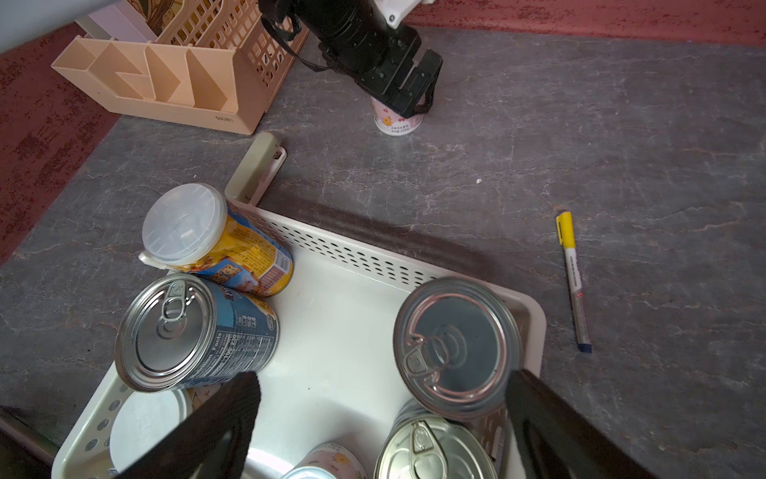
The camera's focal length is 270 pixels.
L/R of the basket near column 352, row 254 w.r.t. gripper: left
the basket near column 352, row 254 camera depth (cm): 27.5
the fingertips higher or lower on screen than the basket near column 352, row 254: lower
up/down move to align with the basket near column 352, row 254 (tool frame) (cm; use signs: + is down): 5.1
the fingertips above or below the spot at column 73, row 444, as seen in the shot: above
